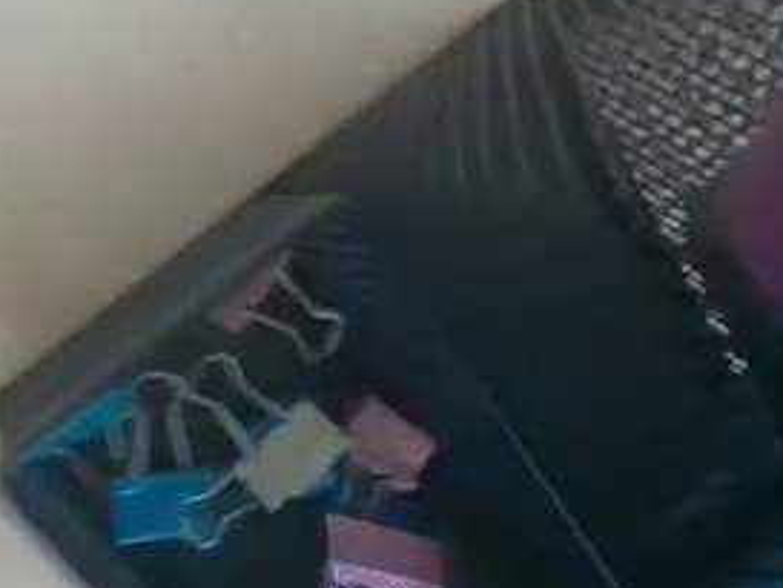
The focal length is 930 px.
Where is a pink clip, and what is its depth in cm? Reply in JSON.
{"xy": [394, 448], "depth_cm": 12.0}
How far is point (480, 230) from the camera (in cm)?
11.6
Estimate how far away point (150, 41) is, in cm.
13.1
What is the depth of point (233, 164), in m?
0.14
